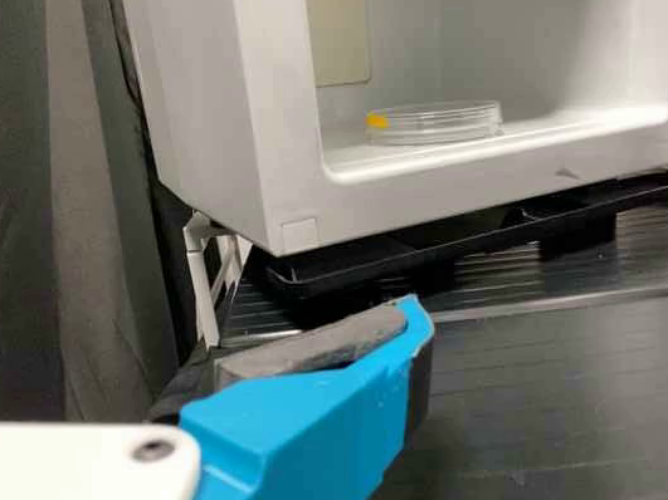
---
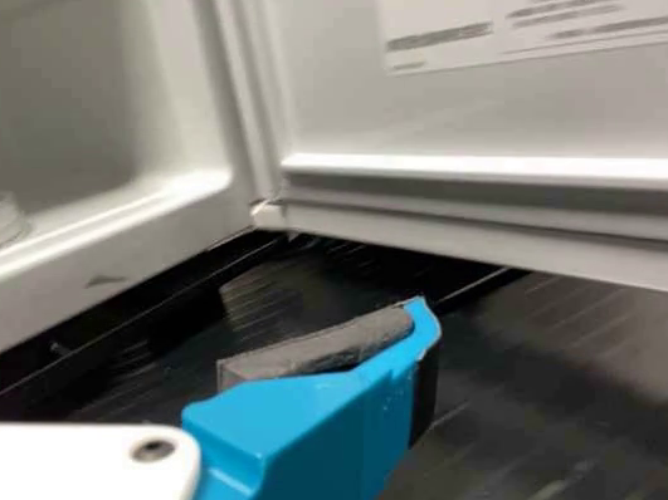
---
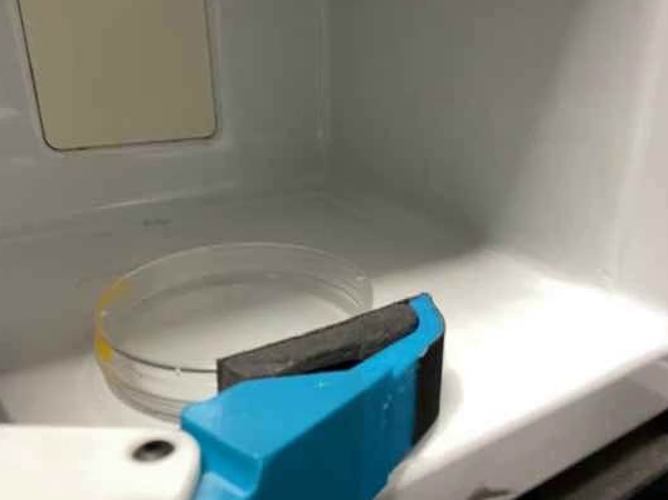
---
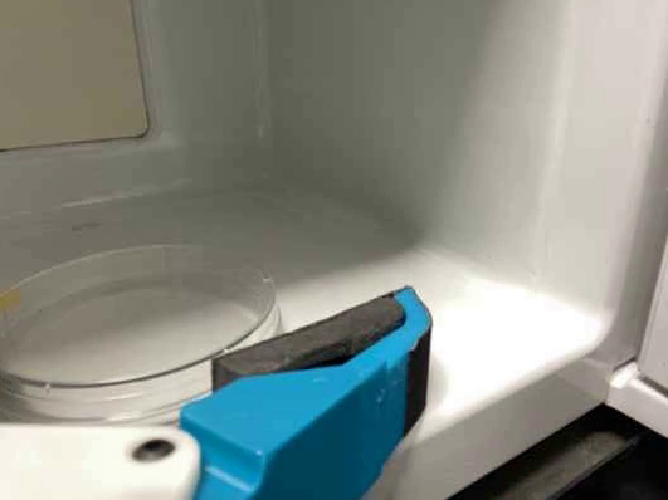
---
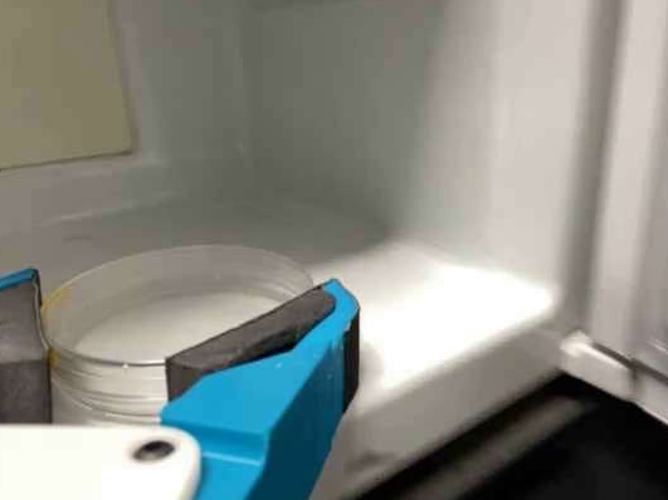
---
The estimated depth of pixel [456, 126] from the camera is 23.7 centimeters.
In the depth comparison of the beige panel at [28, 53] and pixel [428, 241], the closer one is pixel [428, 241].
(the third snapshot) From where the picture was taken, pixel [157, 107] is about 36.0 centimeters away.
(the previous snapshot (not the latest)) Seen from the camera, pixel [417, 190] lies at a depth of 26.9 centimeters.
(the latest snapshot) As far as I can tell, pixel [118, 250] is 31.3 centimeters from the camera.
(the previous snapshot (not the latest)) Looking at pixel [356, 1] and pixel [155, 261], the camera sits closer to pixel [155, 261].
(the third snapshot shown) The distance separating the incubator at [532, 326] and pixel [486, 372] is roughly 3.8 centimeters.
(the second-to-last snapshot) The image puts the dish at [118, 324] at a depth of 20.4 centimeters.
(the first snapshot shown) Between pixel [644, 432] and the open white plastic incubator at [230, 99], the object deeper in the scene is the open white plastic incubator at [230, 99].
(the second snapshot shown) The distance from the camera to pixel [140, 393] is 26.6 centimeters.
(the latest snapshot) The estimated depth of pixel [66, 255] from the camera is 31.2 centimeters.
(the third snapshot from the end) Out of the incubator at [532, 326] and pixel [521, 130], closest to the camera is the incubator at [532, 326].
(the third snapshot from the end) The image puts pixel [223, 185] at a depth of 39.4 centimeters.
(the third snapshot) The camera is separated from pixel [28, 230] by 33.6 centimeters.
